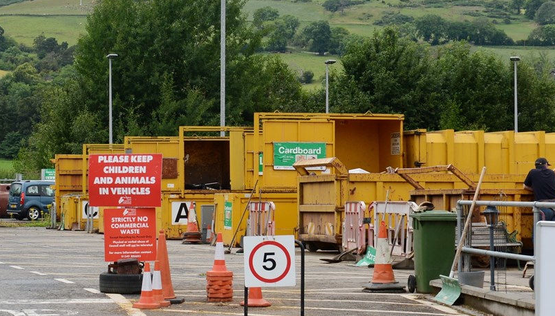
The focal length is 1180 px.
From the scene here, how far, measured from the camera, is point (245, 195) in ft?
95.9

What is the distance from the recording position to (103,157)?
16256mm

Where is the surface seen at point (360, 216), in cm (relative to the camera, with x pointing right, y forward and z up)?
(162, 2383, -115)

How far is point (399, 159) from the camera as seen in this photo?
3167 centimetres

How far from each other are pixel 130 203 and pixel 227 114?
41.1 meters

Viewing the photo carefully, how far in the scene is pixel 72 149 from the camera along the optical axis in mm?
58674

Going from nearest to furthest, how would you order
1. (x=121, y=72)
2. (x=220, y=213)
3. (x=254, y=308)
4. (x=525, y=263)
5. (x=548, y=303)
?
(x=548, y=303) < (x=254, y=308) < (x=525, y=263) < (x=220, y=213) < (x=121, y=72)

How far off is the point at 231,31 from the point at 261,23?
266 cm

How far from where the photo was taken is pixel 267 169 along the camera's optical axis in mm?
28792

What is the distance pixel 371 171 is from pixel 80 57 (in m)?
30.1

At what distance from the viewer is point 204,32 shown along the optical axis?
2277 inches

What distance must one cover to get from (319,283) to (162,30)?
39574mm

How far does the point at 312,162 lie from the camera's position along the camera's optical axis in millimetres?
26453

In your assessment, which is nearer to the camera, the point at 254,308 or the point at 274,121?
the point at 254,308

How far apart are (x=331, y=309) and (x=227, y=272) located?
4.76ft

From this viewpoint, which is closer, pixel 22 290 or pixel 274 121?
pixel 22 290

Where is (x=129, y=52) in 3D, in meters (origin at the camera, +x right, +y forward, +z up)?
(-7.07, 56.25, 5.08)

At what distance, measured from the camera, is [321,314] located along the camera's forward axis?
13.9 metres

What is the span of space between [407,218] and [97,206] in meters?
7.66

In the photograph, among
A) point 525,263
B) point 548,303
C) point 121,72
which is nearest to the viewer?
point 548,303

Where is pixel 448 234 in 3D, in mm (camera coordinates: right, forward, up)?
(2236, 16062, -1001)

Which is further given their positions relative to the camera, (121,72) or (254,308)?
(121,72)

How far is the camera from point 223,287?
1486cm
